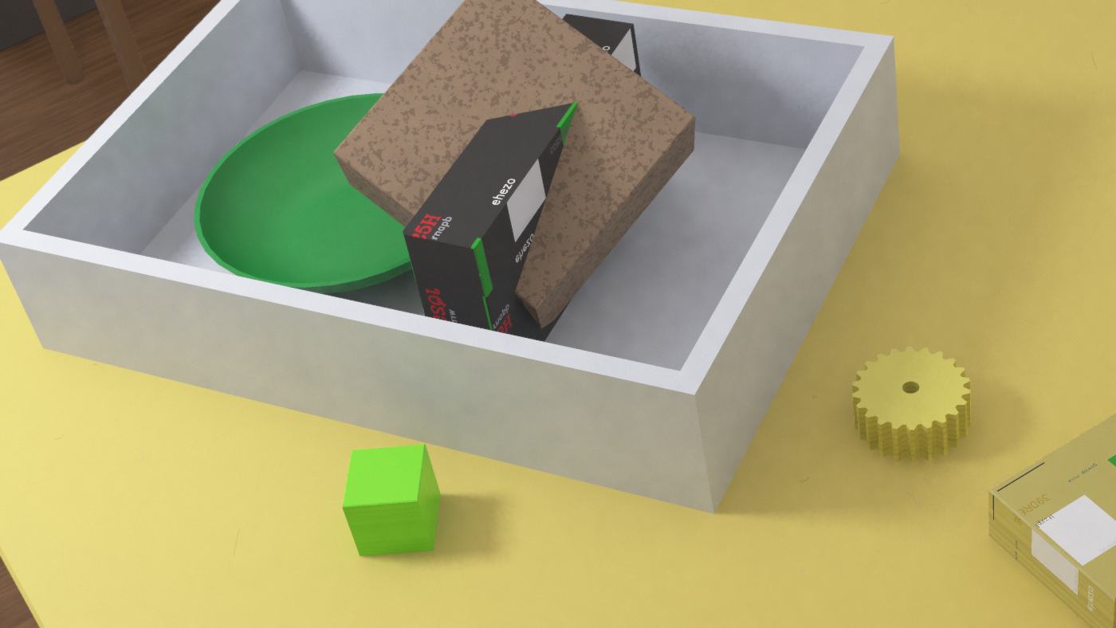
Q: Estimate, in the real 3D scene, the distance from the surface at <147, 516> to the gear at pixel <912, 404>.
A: About 14.1 in.
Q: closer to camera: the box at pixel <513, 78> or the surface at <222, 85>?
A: That's the box at pixel <513, 78>.
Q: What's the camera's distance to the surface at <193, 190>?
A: About 42.0 in from the camera.
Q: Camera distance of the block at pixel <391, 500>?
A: 32.6 in or so.
